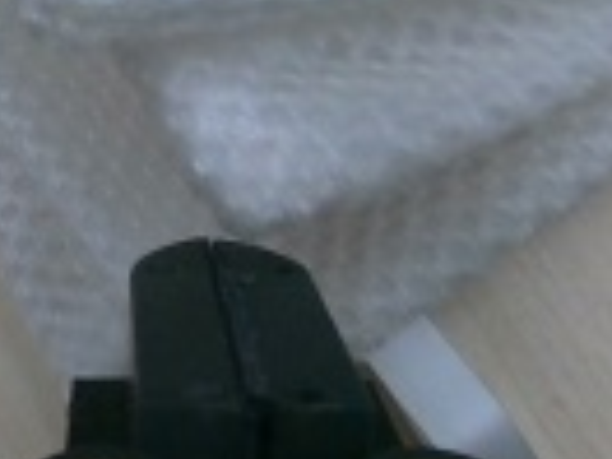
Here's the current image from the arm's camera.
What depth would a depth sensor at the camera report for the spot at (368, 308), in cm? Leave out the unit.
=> 12.3
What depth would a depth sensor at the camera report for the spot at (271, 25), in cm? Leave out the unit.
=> 11.0
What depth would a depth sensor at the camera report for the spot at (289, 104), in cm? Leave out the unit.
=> 10.8
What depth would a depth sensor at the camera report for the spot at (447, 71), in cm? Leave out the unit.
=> 12.0
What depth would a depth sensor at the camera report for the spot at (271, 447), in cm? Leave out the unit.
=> 7.0
